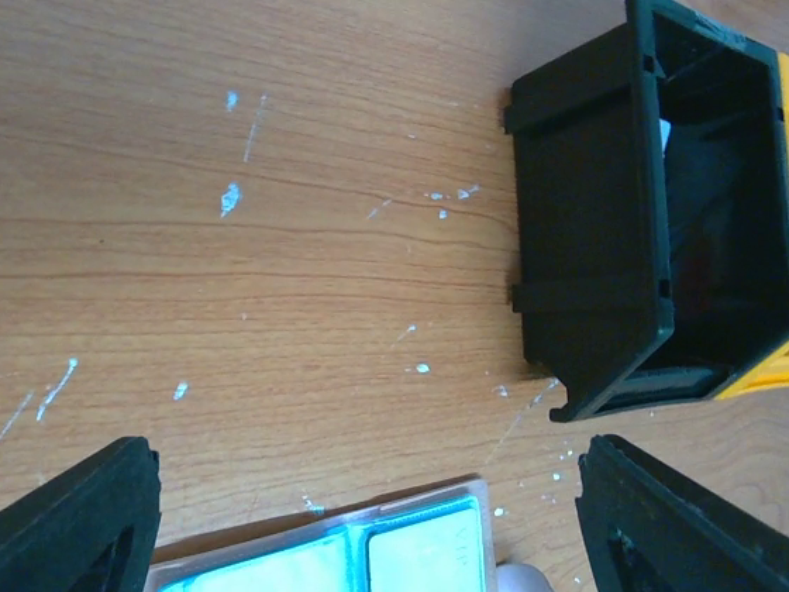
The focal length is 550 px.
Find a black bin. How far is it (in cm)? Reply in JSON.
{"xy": [660, 288], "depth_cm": 20.5}
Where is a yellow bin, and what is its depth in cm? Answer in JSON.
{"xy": [788, 367], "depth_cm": 31.7}
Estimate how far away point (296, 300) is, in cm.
21.5
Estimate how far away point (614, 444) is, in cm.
8.5
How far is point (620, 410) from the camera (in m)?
0.257
